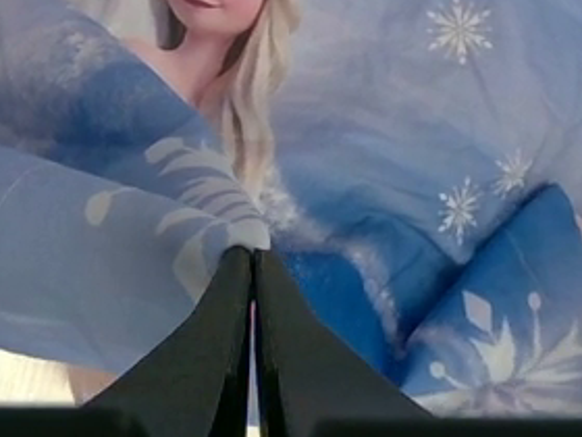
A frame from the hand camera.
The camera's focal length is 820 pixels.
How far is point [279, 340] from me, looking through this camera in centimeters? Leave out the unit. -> 10
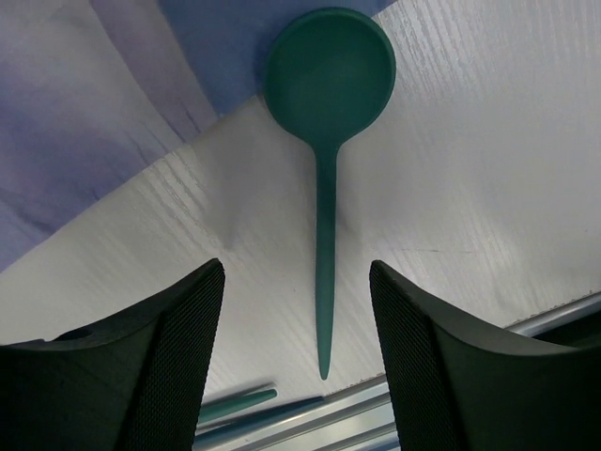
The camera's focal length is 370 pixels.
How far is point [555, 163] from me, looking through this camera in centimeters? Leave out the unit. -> 14
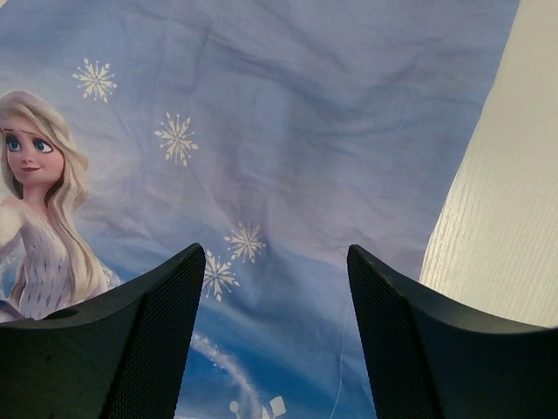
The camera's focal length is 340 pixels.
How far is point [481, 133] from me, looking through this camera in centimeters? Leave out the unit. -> 24
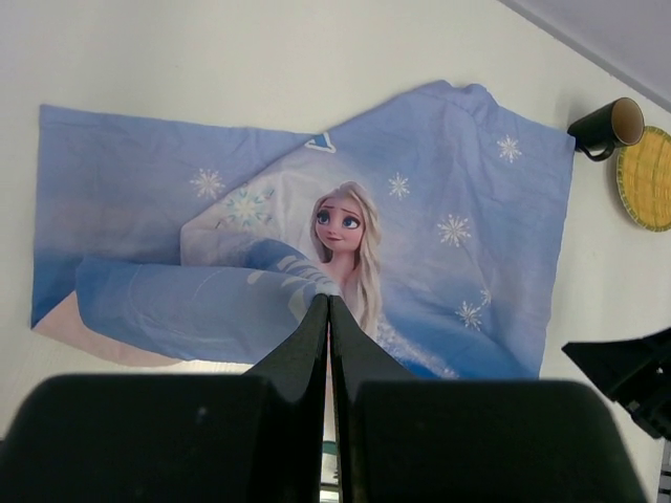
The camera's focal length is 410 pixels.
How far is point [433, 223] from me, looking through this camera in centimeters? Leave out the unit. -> 52
